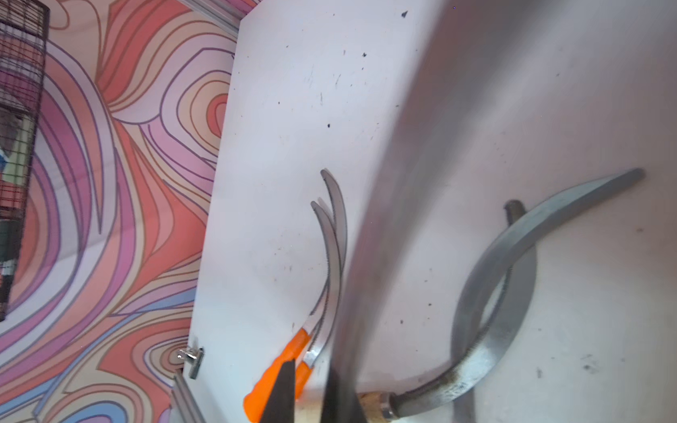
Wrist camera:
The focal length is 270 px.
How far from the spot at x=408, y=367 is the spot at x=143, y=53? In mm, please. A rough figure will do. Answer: around 631 mm
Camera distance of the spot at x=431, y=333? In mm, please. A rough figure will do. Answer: around 206 mm
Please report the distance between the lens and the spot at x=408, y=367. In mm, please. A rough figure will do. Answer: around 214 mm
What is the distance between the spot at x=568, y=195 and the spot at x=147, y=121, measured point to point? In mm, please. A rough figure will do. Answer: around 614 mm
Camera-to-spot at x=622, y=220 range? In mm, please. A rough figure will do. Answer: around 151 mm
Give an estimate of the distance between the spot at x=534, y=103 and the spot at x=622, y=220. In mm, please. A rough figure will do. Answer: around 80 mm
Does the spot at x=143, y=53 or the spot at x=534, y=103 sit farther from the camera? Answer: the spot at x=143, y=53
